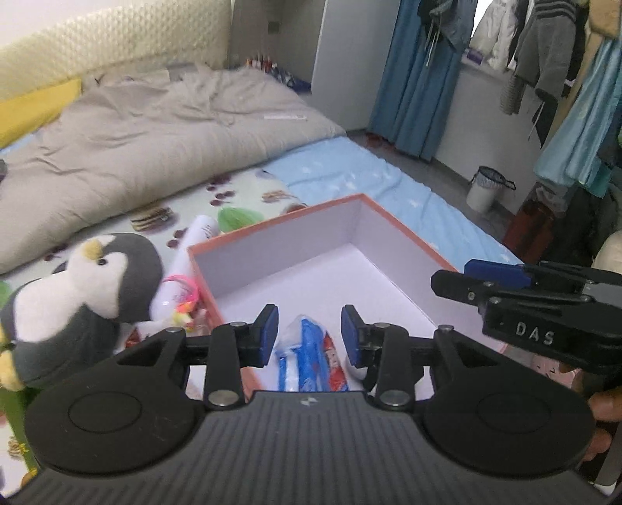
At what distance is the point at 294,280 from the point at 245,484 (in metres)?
0.453

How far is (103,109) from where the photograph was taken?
2.399 feet

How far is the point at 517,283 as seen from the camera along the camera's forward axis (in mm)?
167

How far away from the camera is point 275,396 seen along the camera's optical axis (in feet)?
0.200

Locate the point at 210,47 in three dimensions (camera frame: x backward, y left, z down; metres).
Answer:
(-1.474, 0.635, -1.250)

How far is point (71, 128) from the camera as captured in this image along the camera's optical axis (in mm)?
649

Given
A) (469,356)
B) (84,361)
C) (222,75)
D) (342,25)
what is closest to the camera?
(469,356)

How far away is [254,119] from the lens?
877mm

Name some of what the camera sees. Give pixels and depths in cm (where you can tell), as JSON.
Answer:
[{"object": "toy penguin", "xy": [96, 280], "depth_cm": 30.7}, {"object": "box", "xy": [271, 248], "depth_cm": 44.6}, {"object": "white bottle", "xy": [186, 264]}]

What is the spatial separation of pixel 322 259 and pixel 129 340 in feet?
1.150

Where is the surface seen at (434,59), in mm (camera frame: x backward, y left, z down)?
(-1646, -887, -1324)

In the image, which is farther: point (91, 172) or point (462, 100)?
point (462, 100)

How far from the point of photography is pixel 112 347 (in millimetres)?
327

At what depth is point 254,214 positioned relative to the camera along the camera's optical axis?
0.595m

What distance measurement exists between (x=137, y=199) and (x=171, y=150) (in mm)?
137

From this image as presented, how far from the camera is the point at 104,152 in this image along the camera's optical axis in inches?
22.47

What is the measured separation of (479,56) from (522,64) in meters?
0.568

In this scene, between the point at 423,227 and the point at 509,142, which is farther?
the point at 509,142
